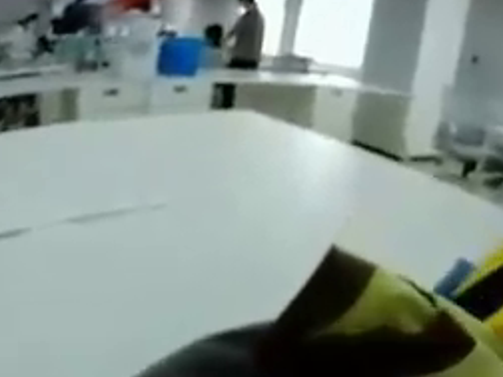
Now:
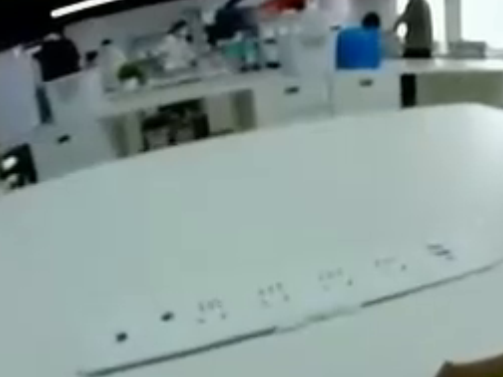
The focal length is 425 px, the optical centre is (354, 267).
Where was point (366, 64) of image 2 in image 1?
[184, 72]
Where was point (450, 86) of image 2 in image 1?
[264, 96]
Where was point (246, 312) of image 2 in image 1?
[11, 228]
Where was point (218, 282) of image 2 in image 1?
[1, 215]
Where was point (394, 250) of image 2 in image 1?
[107, 199]
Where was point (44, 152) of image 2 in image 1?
out of view
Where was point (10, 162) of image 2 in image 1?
out of view
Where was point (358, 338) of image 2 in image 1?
[64, 238]
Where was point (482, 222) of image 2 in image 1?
[176, 185]
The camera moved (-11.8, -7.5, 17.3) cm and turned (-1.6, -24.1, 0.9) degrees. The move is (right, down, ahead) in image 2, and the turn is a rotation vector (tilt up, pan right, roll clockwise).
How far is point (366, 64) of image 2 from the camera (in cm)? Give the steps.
Same point in image 1: (184, 72)
Lens distortion: too large to triangulate
Depth by eye ≈ 211.7 cm
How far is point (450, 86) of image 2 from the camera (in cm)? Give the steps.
Same point in image 1: (264, 96)
Lens distortion: too large to triangulate
Depth by eye ≈ 285.6 cm
